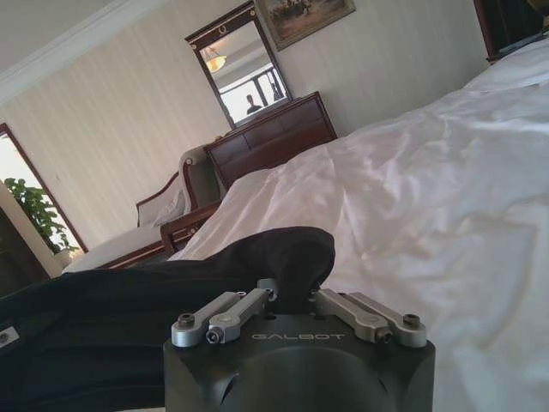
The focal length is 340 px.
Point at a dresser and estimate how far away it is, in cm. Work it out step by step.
Position in the image: (298, 126)
Opposite edges: (214, 166), (326, 113)
Size in the image = √((326 - 214)² + (166 - 113)²) = 124 px
Actual size ≈ 113.3 cm
Distance from the camera = focal length · actual size / size in the image = 340 · 113.3 / 124 = 310.7 cm
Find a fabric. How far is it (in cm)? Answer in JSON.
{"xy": [430, 197], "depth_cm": 54.9}
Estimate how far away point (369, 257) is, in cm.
46.1
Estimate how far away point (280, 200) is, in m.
0.924
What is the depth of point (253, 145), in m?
3.077
